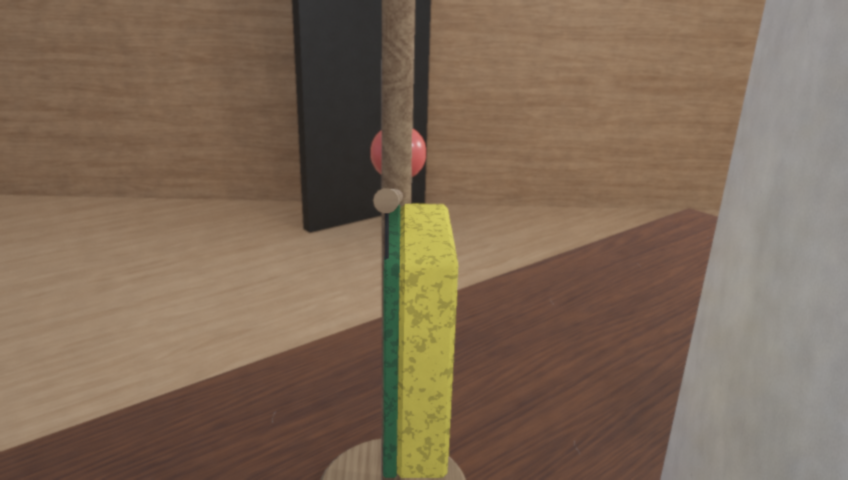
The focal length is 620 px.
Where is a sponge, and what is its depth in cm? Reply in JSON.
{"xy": [418, 341], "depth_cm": 24.4}
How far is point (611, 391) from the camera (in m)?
0.632
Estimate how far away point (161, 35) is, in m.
2.790
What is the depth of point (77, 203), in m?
2.979
